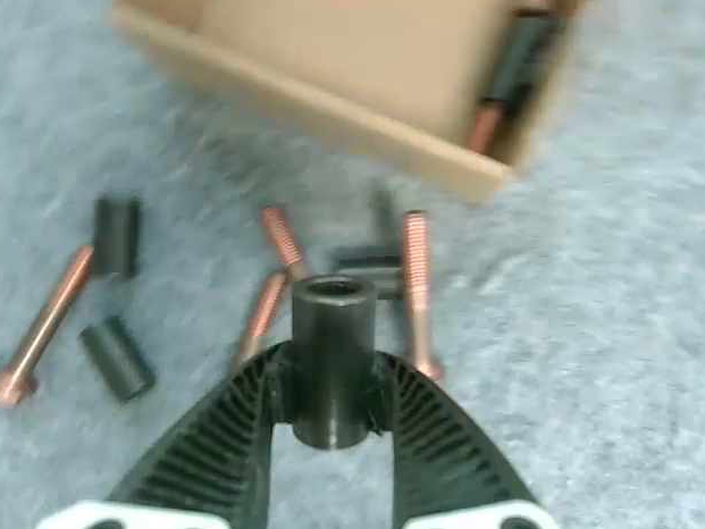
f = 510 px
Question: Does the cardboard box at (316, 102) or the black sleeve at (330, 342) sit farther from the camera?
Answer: cardboard box

